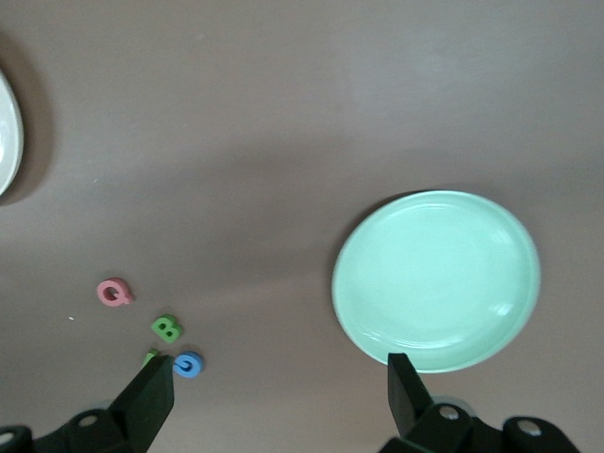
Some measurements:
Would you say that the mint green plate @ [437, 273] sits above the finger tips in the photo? Yes.
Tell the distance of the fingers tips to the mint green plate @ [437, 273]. Approximately 26.4 cm.
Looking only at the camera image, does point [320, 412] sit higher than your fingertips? No.
